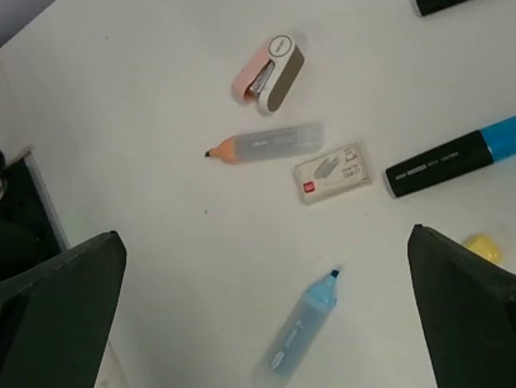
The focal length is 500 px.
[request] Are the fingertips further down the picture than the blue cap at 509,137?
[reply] yes
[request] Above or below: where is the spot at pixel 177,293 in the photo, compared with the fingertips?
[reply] below
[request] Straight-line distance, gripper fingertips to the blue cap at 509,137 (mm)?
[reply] 257
